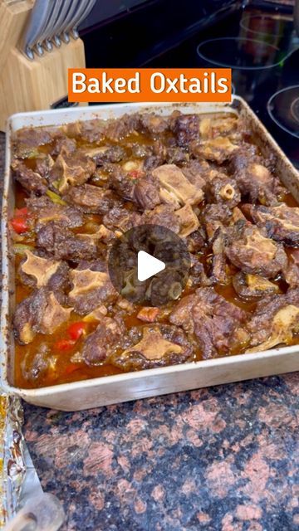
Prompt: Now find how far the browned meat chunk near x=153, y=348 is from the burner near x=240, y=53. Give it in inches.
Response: Roughly 31.7 in

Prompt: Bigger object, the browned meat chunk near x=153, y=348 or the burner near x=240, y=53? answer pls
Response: The burner

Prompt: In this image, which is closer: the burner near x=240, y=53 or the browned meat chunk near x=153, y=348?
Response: The browned meat chunk

